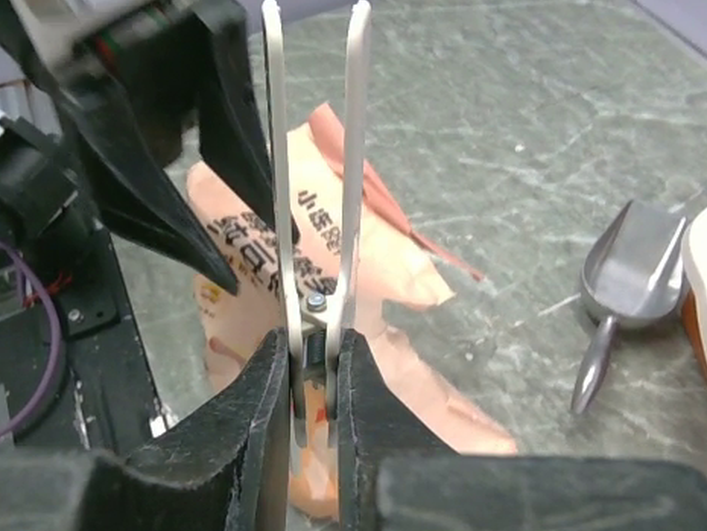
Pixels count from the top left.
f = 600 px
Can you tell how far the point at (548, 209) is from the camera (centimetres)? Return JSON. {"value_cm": 60.5}
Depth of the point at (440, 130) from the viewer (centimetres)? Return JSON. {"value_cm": 67.2}
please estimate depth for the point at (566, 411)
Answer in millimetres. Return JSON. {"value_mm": 488}
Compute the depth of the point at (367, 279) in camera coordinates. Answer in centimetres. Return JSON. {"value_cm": 37.2}
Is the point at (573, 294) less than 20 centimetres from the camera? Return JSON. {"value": false}
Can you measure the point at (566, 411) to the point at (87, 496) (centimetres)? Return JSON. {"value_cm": 50.1}
